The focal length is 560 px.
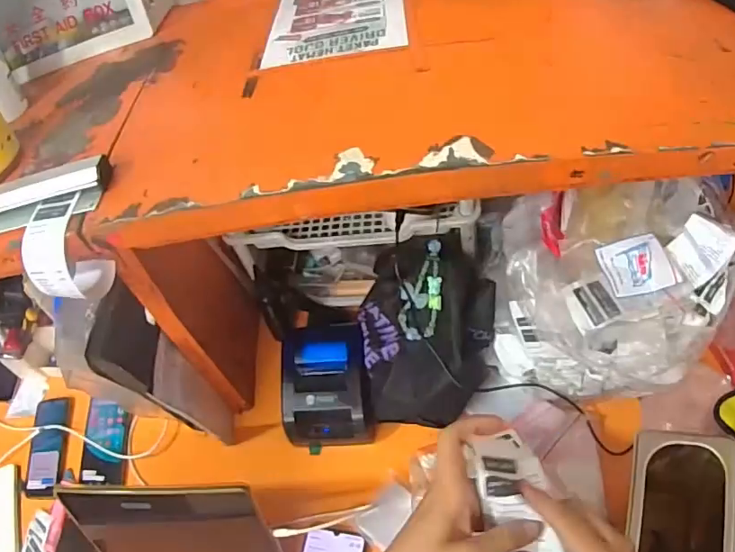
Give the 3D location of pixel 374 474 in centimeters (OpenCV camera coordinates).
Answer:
(0.5, 24.7, 66.3)

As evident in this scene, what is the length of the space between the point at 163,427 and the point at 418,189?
1.832 ft

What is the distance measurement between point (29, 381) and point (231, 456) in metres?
0.47

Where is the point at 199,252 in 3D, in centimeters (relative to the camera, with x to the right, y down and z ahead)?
(-23.3, -3.3, 73.9)

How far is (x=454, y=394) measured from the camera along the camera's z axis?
2.126ft

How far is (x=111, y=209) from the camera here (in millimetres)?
433

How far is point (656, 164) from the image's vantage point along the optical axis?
37.9 cm

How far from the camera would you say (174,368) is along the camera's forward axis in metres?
0.61

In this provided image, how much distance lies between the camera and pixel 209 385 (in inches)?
27.11

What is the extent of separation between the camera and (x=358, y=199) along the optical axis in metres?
0.40

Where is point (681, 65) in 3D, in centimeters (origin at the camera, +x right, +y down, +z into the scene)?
(28.7, -20.2, 43.1)

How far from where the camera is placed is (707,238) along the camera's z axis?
47.2 centimetres

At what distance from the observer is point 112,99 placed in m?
0.56

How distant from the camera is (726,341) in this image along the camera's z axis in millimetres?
605
